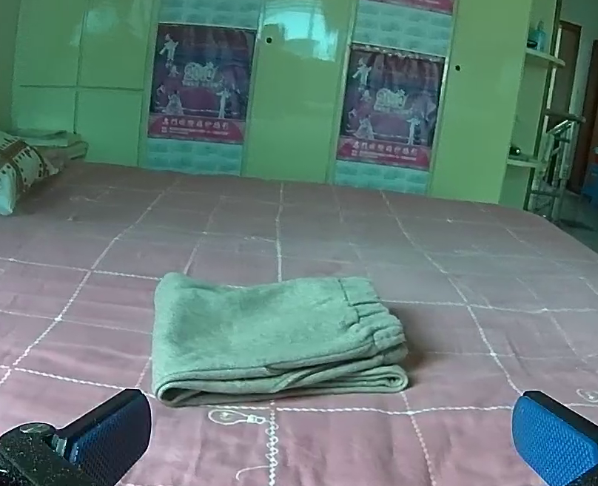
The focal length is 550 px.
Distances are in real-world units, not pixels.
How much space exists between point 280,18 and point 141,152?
0.744m

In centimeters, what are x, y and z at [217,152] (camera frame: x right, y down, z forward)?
(-31.8, -35.5, 214.3)

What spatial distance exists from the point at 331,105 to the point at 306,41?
268mm

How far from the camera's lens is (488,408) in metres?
0.582

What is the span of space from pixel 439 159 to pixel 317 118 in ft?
1.727

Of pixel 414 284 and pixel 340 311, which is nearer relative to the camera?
pixel 340 311

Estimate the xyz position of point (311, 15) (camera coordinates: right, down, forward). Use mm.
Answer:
(41, -873, 2009)

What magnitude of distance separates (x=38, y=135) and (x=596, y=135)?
5.495 metres

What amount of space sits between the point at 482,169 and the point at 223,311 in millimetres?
1819

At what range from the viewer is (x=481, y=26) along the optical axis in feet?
6.746

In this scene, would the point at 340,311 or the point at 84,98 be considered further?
the point at 84,98

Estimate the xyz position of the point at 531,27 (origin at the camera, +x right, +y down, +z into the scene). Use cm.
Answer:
(107.0, -102.6, 231.2)

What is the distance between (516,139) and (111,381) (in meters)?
2.364

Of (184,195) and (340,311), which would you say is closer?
(340,311)

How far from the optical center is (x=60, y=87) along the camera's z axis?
2009 millimetres

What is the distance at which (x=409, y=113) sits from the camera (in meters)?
2.152

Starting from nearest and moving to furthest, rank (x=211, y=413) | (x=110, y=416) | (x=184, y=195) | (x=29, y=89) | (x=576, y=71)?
(x=110, y=416) → (x=211, y=413) → (x=184, y=195) → (x=29, y=89) → (x=576, y=71)

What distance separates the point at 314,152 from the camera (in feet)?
7.129

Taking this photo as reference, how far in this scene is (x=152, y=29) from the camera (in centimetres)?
197.8

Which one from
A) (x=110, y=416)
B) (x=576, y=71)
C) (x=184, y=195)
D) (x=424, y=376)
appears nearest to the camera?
(x=110, y=416)

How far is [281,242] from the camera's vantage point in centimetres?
107.3

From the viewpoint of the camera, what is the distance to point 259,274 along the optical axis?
0.906 meters

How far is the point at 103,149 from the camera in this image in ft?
6.891
